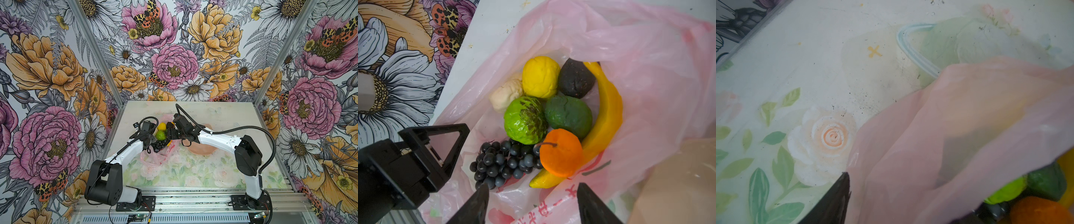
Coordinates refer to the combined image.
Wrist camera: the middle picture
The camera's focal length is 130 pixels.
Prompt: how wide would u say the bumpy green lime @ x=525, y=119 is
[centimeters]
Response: 6.3 cm.

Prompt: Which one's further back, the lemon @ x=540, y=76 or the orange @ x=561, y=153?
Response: The lemon.

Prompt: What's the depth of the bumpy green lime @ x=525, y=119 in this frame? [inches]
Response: 6.9 in.

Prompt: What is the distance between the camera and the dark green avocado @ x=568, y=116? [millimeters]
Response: 166 mm.

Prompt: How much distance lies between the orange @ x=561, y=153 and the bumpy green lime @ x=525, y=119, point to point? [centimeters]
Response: 6.4 cm.

